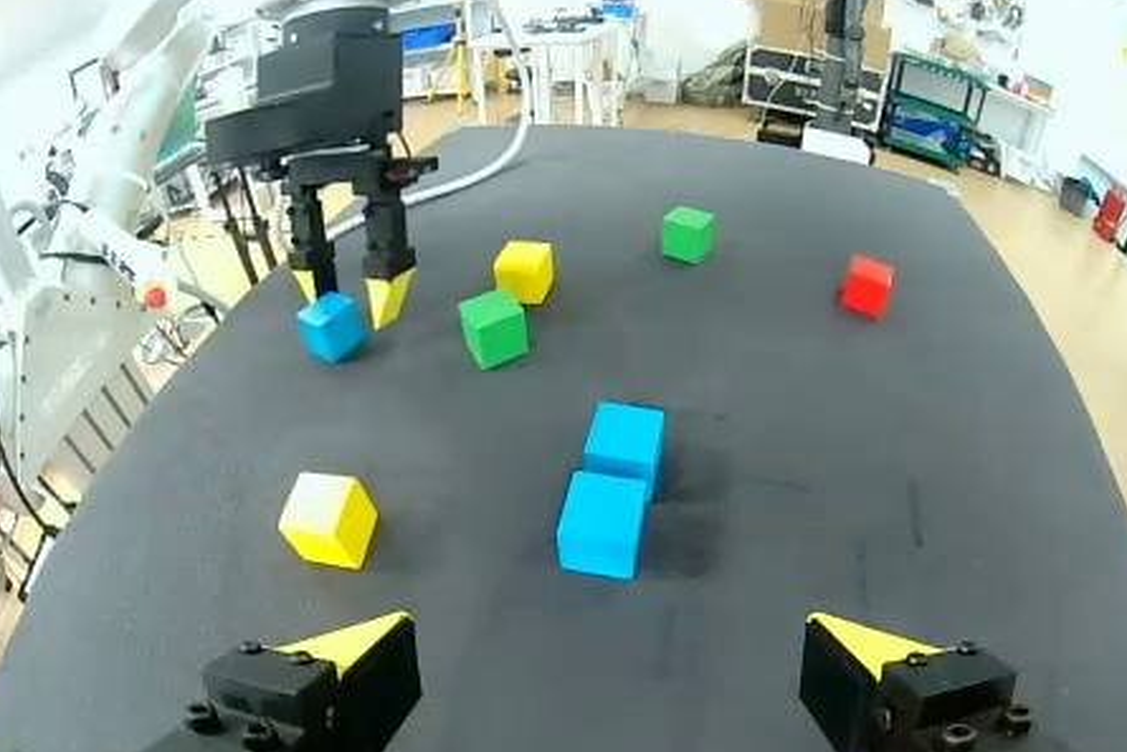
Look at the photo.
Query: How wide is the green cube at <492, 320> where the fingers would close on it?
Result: Best guess: 37 mm.
